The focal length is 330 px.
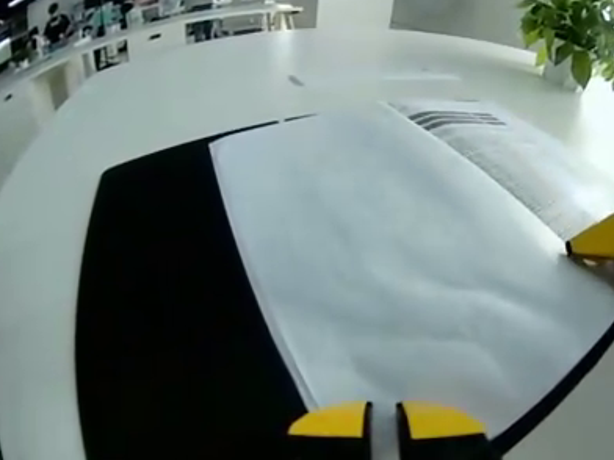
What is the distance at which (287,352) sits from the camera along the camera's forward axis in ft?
0.453

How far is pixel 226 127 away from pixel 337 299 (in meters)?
0.233

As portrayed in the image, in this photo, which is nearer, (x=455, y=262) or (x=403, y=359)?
(x=403, y=359)

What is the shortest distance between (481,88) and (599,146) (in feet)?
0.707

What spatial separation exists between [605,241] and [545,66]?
2.648 ft

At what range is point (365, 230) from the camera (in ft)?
0.630

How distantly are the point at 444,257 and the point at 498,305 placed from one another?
0.137 ft

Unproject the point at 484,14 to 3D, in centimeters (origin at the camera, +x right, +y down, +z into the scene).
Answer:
(140.4, -194.6, 213.5)

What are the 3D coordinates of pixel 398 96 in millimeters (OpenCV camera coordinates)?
(110, -174, 388)

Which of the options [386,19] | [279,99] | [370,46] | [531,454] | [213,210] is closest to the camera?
[531,454]

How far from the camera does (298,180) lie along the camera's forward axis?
0.235 meters

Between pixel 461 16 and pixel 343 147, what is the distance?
10.257 feet

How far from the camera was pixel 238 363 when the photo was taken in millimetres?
135

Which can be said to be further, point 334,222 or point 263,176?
point 263,176

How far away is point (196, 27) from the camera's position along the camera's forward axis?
11.750 feet

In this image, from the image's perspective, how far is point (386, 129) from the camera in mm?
286

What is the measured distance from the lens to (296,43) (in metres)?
0.690

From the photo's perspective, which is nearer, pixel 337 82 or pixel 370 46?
pixel 337 82

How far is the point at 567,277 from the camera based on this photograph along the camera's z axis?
0.149 metres

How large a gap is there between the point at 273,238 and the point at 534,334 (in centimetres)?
15.2

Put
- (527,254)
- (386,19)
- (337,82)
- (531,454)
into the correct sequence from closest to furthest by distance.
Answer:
(531,454)
(527,254)
(337,82)
(386,19)

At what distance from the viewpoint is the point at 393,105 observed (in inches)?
12.84

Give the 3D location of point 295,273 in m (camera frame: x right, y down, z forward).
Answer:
(-0.006, 0.022, 0.172)
